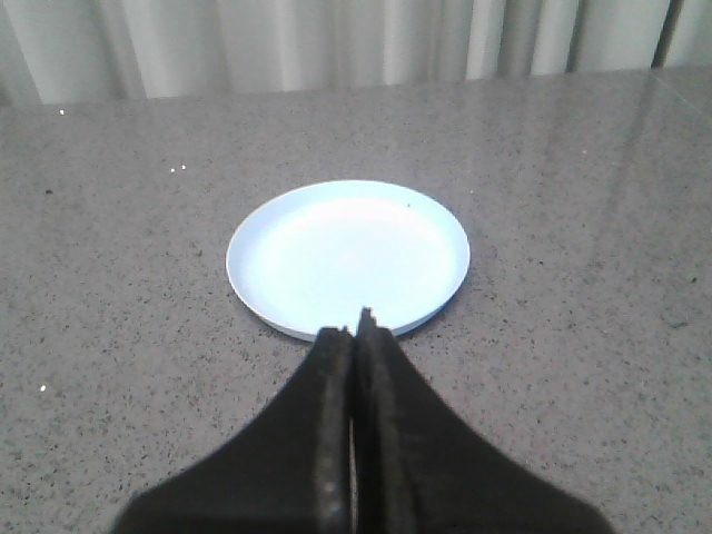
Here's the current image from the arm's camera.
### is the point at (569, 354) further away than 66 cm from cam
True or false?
false

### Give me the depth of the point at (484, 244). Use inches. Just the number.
17.5

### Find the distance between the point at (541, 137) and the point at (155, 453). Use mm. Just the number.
467

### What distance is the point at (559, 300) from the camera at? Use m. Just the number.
0.391

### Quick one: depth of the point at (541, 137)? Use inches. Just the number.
22.7

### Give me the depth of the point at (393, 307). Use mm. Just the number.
391

